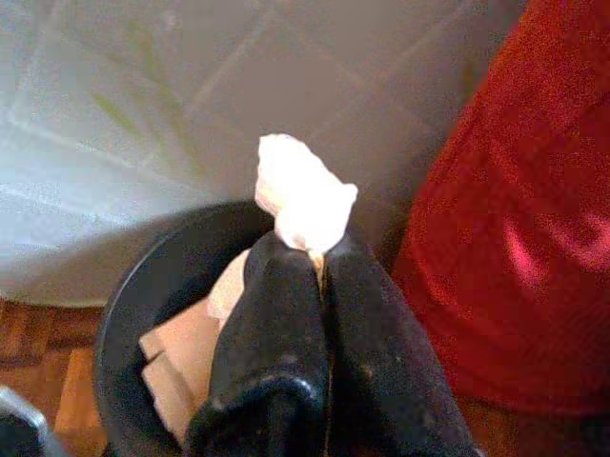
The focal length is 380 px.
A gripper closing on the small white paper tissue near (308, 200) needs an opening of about 2.4 centimeters.
